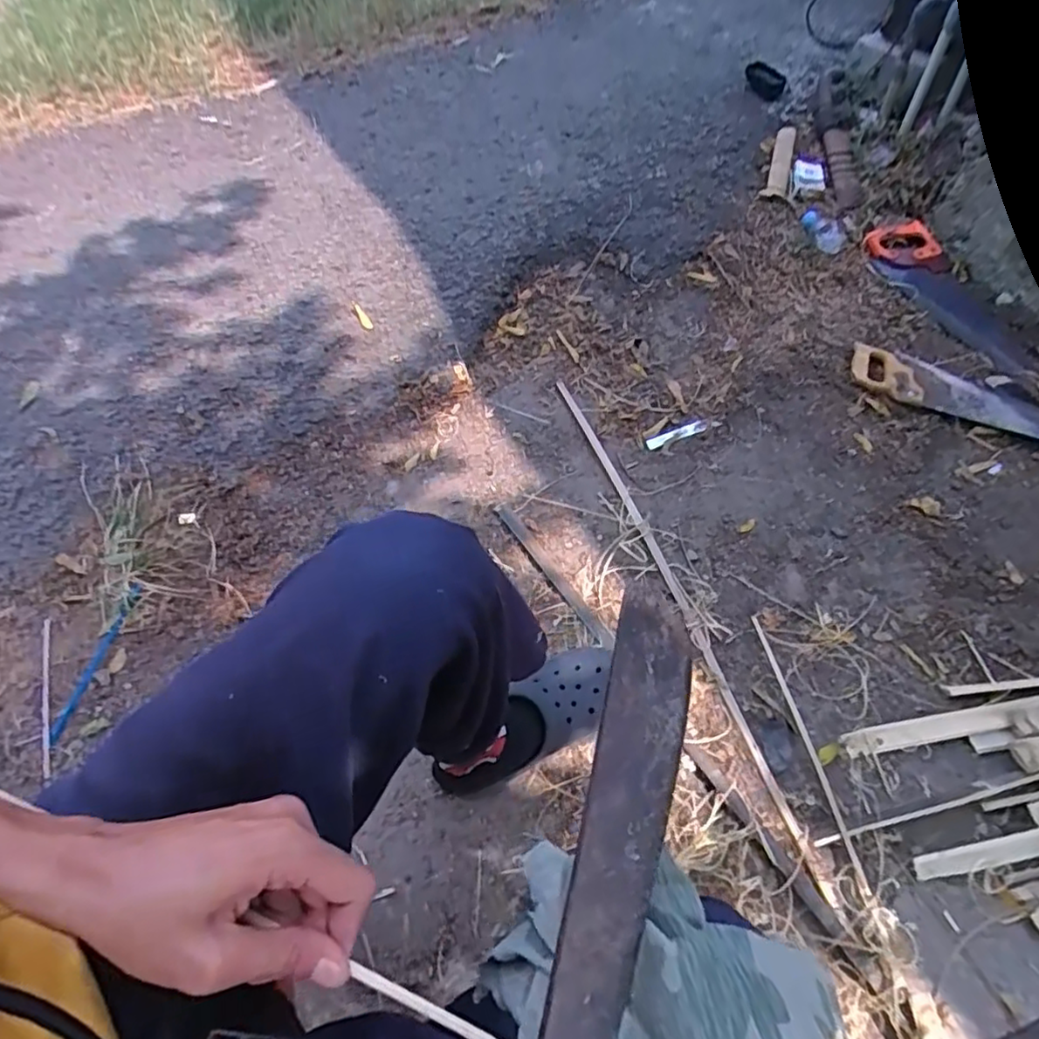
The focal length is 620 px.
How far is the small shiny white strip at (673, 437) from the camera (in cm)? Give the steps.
Edges: (645, 446), (708, 423)
Physical size ≈ 12.3 cm
Size in pixels = √((708 − 645)² + (446 − 423)²) = 67 px
Distance = focal length × physical size / size in pixels = 620 × 12.3 / 67 = 113.8 cm
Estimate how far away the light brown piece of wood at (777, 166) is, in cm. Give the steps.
Edges: (785, 126), (772, 197)
Physical size ≈ 16.6 cm
Size in pixels = √((785 − 772)² + (197 − 126)²) = 72 px
Distance = focal length × physical size / size in pixels = 620 × 16.6 / 72 = 142.9 cm
